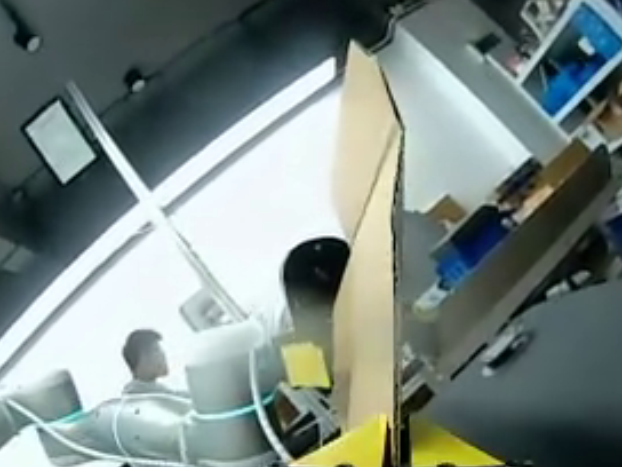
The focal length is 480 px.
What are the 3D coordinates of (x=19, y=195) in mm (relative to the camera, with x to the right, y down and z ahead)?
(-2431, -322, 3453)

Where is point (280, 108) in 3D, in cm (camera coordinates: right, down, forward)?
(-24.2, -90.1, 343.7)

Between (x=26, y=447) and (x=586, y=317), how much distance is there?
3.984 meters

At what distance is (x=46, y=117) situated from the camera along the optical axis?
5.101ft

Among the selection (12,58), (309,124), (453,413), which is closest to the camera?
(453,413)

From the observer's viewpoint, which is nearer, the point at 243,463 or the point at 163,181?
the point at 243,463

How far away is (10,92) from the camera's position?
2.588m

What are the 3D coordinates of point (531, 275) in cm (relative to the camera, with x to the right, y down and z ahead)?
(96.0, 18.4, 195.1)

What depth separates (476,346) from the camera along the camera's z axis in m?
1.882

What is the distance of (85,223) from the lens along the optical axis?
11.454 ft

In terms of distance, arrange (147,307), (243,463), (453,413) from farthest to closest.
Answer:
1. (147,307)
2. (453,413)
3. (243,463)

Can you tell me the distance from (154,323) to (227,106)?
169.6 cm

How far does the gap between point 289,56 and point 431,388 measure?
300.9cm

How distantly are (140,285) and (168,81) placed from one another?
1.580 meters

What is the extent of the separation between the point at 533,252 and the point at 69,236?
3273mm

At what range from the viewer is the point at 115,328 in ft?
10.928

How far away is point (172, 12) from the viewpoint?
3039 millimetres

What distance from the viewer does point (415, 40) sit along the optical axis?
11.893 ft

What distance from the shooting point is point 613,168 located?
2139 mm

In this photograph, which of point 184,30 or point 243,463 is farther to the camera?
point 184,30

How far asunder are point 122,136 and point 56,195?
74.0cm

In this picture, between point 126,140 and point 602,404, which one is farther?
point 126,140

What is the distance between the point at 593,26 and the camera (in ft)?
7.586
